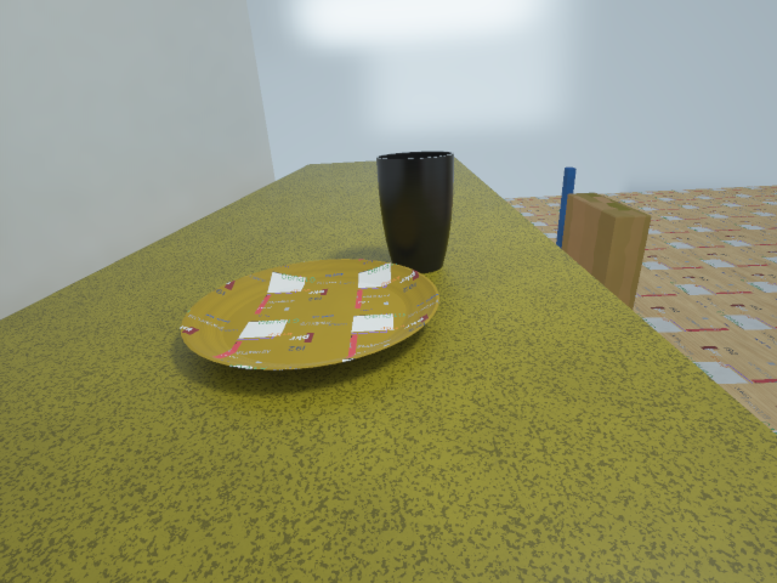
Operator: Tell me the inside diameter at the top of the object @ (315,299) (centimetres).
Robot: 19.0 centimeters
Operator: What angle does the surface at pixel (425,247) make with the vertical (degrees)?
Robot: 9 degrees
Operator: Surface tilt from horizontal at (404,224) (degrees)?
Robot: 85 degrees
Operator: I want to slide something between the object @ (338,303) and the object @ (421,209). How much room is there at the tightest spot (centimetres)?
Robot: 1.7 centimeters
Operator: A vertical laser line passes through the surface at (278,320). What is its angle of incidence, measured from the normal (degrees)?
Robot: 0 degrees
